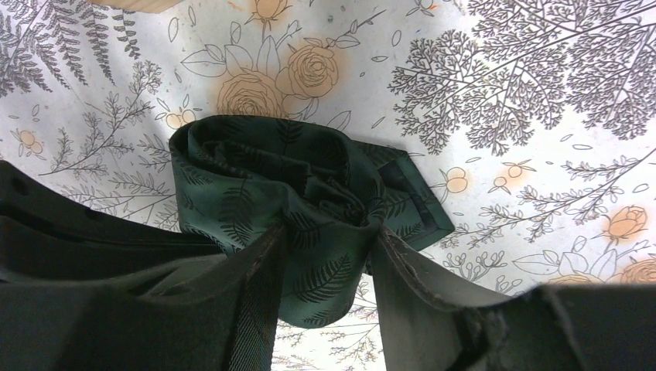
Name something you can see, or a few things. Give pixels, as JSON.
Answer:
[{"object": "dark green tie", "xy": [309, 177]}]

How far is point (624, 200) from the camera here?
0.175 metres

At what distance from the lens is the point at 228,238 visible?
6.15 inches

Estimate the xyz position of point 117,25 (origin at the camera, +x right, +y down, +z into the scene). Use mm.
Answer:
(-116, -89, 179)

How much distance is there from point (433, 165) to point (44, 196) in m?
0.179

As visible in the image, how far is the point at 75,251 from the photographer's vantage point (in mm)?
132

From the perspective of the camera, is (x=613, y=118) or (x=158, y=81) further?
(x=158, y=81)

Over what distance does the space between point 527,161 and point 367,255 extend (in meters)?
0.103

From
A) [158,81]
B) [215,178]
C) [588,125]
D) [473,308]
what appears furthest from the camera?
[158,81]

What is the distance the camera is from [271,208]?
0.143 m

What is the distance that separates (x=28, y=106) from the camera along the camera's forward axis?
0.672ft

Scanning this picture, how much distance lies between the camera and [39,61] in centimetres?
19.3

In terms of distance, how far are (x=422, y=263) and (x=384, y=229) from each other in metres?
0.039

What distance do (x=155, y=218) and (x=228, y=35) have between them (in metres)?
0.128

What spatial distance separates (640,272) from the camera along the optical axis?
18.8 centimetres

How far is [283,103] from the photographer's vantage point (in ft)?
0.597

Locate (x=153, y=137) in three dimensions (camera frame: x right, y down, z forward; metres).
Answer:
(-0.107, -0.031, 0.200)

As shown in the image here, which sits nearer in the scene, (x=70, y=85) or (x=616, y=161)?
(x=616, y=161)
